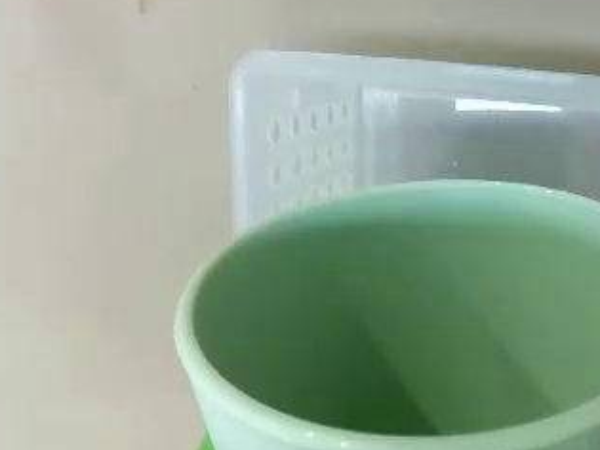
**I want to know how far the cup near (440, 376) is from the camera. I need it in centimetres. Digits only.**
13.5

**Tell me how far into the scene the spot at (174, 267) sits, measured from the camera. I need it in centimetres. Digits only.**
30.6

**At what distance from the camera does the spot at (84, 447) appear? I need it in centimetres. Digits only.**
37.7

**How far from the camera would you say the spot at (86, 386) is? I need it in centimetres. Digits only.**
35.9

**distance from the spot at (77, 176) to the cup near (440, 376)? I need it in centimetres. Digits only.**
23.4

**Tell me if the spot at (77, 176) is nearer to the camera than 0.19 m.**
no

